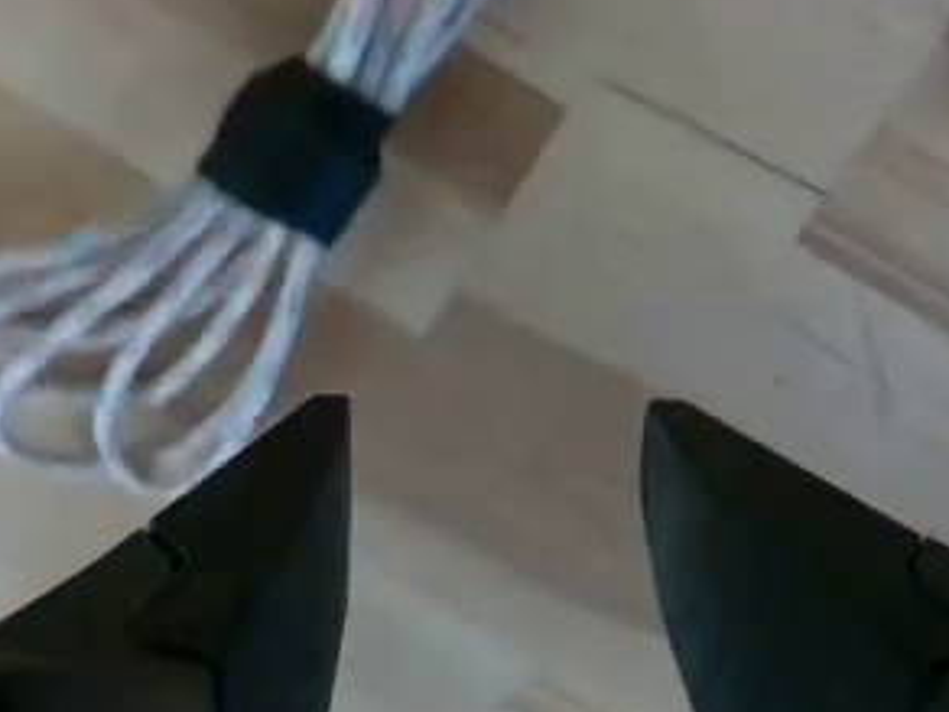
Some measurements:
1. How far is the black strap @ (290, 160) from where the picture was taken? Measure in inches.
6.1 in
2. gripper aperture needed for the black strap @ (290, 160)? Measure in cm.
2.5 cm
